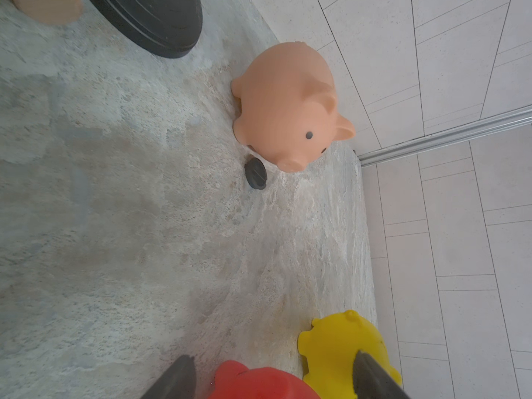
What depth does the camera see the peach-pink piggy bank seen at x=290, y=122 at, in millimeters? 226 mm.
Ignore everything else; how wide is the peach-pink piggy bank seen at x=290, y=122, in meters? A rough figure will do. 0.11 m.
